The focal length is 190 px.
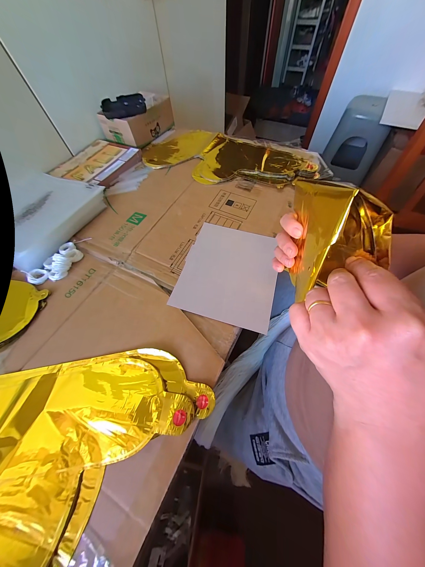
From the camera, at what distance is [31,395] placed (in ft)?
0.80

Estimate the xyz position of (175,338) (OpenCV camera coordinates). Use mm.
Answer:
(-55, 82, 276)

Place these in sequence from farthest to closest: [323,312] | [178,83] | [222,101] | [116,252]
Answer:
[222,101] > [178,83] > [116,252] > [323,312]

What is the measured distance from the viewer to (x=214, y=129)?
5.686ft

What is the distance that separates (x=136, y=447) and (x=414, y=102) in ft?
7.81

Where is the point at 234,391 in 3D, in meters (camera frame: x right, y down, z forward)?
(0.050, 0.243, 0.421)

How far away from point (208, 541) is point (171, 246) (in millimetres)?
1013

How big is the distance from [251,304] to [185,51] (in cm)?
164.3

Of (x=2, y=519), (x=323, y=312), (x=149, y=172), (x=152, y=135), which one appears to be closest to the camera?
(x=323, y=312)

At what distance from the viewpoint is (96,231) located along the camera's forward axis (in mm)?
395

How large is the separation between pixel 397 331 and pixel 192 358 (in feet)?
0.73

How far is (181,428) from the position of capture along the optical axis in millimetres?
215

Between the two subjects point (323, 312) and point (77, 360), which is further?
point (77, 360)

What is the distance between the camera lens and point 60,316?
304 mm

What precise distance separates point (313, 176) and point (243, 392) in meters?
0.54

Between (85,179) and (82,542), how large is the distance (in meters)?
0.62

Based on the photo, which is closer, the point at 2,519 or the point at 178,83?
the point at 2,519

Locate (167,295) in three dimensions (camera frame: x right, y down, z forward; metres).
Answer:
(-0.076, 0.020, 0.316)

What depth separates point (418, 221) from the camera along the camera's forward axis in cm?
73.1

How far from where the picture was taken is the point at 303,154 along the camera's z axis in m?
0.50

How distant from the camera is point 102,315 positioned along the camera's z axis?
30.3 centimetres

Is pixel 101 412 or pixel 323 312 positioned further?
pixel 101 412

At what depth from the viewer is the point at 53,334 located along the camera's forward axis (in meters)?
0.29
